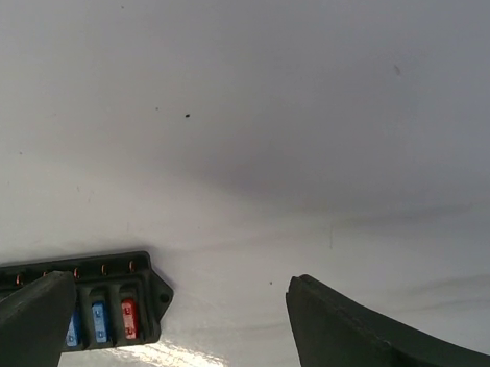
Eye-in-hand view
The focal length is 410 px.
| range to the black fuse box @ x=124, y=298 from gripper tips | 63mm. |
